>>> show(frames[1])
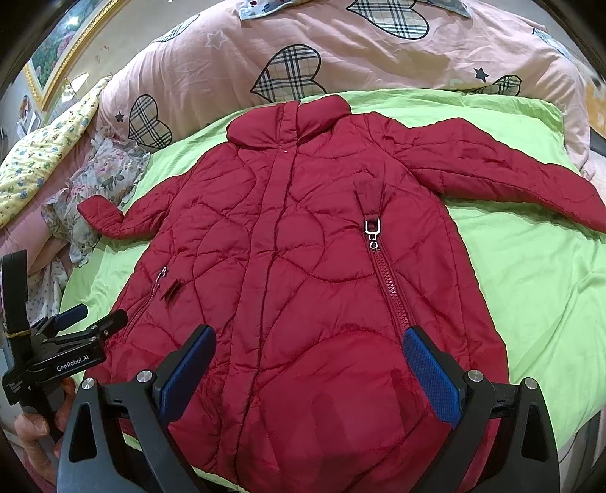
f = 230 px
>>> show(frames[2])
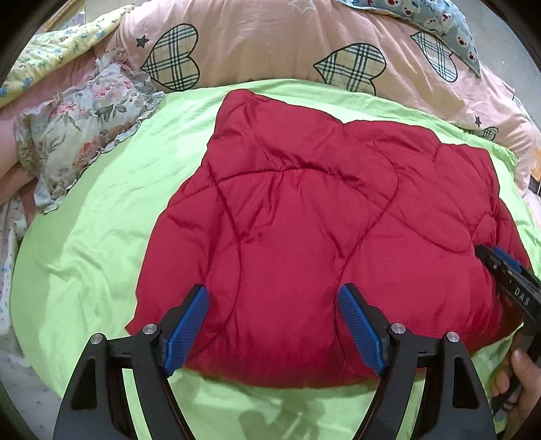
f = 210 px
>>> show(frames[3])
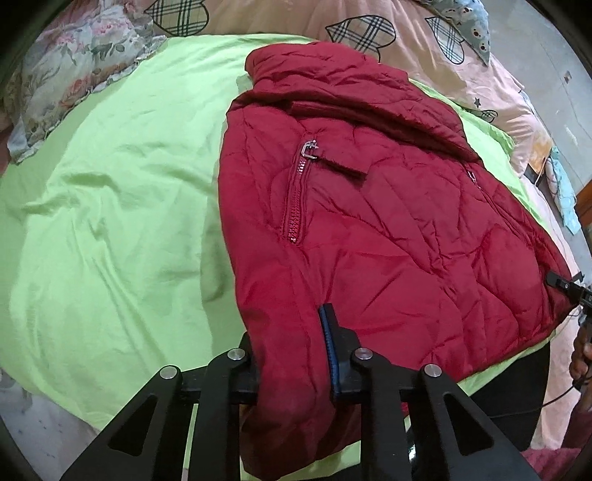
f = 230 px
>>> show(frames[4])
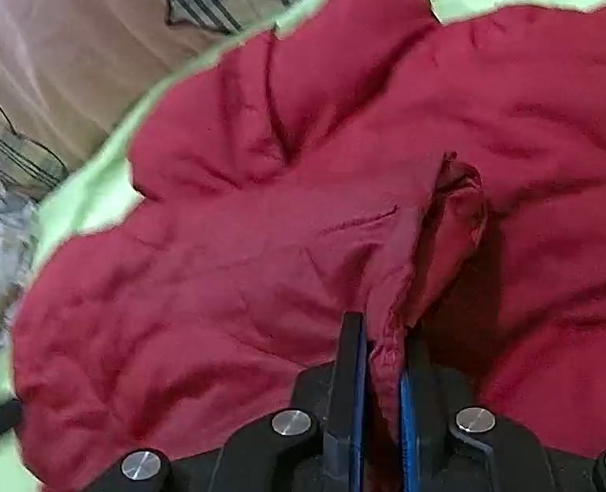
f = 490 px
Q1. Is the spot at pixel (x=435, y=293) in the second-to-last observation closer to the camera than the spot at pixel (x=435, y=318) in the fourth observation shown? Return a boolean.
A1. false

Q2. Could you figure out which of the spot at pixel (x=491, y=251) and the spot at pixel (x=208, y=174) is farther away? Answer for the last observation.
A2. the spot at pixel (x=208, y=174)

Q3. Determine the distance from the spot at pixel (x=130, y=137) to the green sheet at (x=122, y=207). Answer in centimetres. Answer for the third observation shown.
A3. 11.7 cm

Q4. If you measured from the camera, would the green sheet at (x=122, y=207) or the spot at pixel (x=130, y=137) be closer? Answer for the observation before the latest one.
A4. the green sheet at (x=122, y=207)

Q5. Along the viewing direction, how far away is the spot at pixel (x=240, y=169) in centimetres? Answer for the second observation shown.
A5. 17.5 cm

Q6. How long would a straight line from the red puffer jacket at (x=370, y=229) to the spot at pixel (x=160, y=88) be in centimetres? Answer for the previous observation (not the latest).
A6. 37.9 cm

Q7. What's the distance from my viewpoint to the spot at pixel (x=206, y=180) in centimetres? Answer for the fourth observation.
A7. 32.4 cm

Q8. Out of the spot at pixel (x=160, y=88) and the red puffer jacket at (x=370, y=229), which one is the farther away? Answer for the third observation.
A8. the spot at pixel (x=160, y=88)

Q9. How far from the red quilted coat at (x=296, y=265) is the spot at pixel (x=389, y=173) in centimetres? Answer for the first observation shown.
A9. 16.5 cm

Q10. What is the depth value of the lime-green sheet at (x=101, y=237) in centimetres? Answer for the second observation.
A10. 24.4 cm

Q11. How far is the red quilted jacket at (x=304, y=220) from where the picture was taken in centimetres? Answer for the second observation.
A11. 15.2 cm

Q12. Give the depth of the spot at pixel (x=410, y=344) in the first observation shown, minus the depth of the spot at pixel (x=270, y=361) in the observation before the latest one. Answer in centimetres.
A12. 2.3 cm

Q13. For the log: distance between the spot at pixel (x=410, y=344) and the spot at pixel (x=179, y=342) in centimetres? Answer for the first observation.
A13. 23.8 cm

